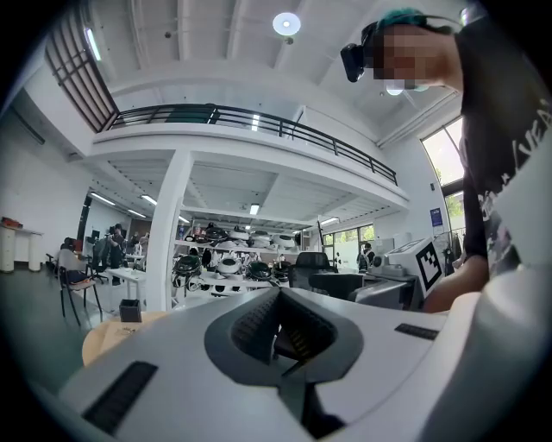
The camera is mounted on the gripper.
Measured from the camera, the surface at column 254, row 120 is 6.9 feet away.
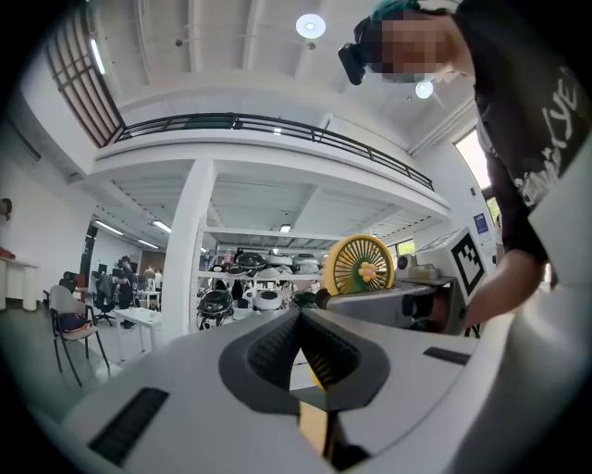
Measured from the camera, the surface at column 322, row 187 is 6.3 feet away.
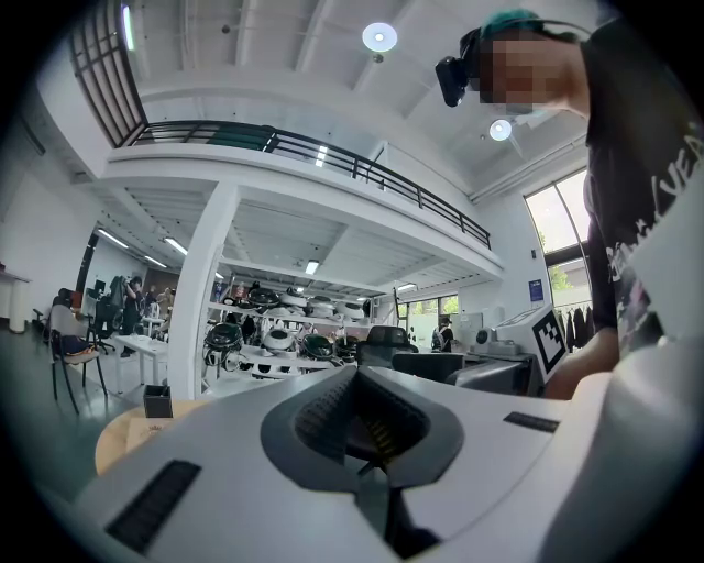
Measured from the camera, the surface at column 252, row 291 is 4.9 feet away.
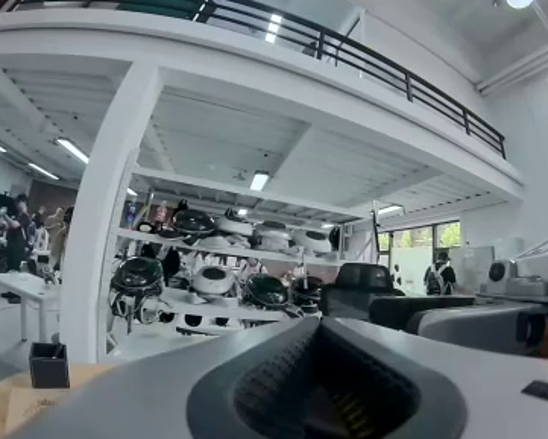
Measured from the camera, the surface at column 173, row 189 is 6.7 feet away.
